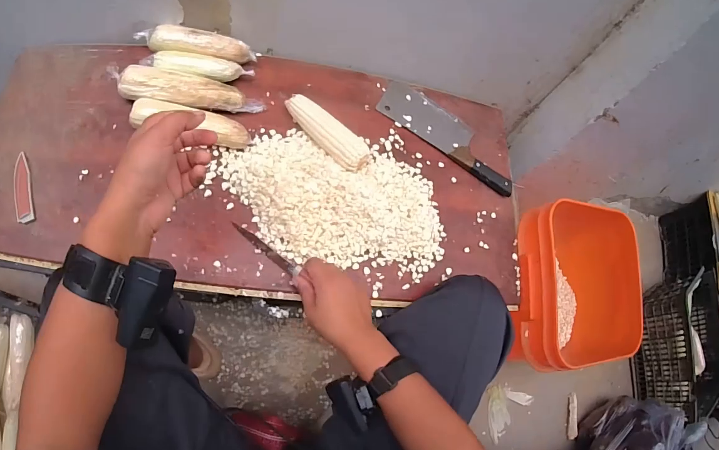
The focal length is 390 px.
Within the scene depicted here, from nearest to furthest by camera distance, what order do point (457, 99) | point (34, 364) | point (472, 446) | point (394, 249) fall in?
point (34, 364), point (472, 446), point (394, 249), point (457, 99)

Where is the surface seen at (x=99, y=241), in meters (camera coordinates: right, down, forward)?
(-0.187, 0.012, 0.232)

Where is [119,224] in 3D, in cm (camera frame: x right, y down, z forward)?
(-17.4, -0.1, 24.1)

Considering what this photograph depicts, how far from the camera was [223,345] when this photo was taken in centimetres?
71.4

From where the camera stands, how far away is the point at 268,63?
604mm

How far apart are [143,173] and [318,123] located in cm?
33.6

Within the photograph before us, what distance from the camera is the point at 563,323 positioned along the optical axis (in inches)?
32.58

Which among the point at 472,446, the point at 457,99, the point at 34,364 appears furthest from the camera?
the point at 457,99

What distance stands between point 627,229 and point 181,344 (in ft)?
2.96

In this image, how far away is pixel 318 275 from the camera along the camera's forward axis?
46.9 cm

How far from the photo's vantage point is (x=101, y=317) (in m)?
0.22

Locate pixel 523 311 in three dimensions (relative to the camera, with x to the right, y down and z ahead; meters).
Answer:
(0.300, 0.153, 0.639)

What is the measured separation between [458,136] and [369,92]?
0.596ft

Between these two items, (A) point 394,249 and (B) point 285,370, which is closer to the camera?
(A) point 394,249

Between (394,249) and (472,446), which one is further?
(394,249)

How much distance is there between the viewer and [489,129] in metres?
0.72

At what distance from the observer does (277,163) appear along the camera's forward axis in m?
0.55

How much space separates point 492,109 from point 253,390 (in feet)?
2.49

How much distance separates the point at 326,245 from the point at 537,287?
37.5 centimetres

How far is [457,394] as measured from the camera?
1.475 ft

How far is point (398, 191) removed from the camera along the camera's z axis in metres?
0.60

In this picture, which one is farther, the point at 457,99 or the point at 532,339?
the point at 457,99

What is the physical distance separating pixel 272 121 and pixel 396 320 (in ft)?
1.17
